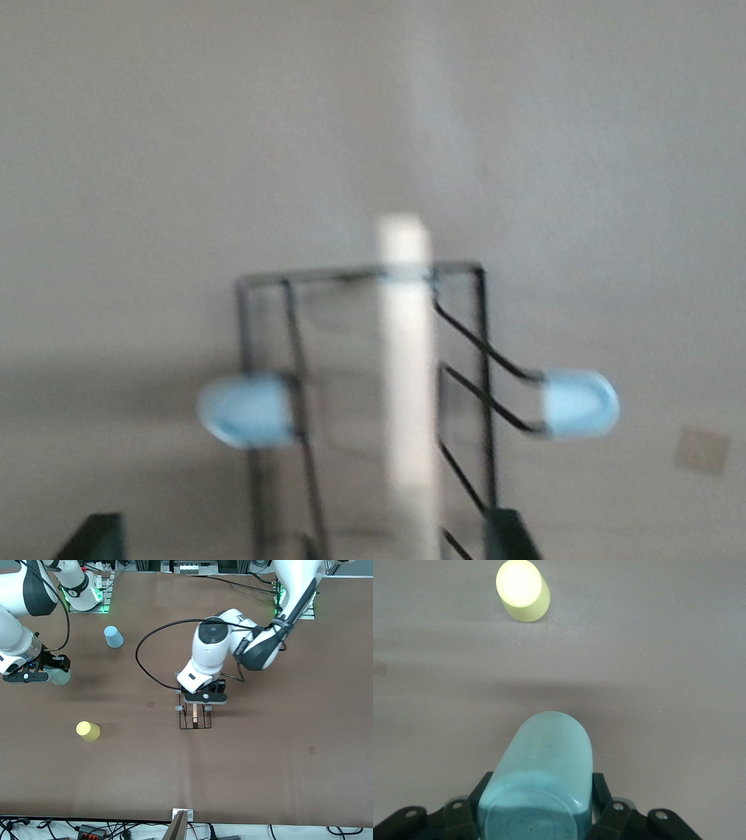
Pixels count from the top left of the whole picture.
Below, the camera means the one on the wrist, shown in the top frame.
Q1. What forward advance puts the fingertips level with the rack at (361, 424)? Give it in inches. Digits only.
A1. 7.8

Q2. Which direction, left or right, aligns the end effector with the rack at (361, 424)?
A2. right

